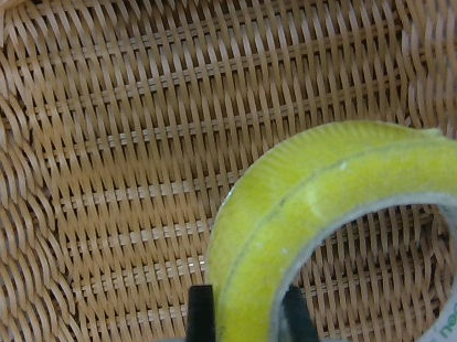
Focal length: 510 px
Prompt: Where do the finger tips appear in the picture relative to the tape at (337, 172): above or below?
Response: Below

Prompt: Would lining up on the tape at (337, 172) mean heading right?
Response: Yes

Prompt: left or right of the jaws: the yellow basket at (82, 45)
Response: Left

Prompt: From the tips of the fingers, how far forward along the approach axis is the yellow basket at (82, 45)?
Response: 8.3 centimeters

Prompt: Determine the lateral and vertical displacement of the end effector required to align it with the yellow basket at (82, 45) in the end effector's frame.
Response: Left: 6.9 centimeters, then up: 9.0 centimeters

